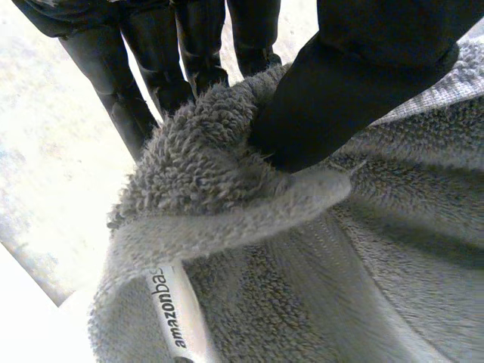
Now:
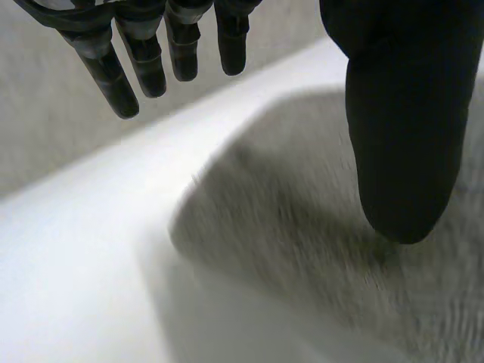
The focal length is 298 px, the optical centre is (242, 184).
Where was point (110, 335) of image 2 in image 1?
out of view
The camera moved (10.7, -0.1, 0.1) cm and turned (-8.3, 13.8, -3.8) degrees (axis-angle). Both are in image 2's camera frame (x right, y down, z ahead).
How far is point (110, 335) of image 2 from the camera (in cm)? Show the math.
Match in image 1: out of view, so can't triangulate
Estimated depth ≈ 30.3 cm
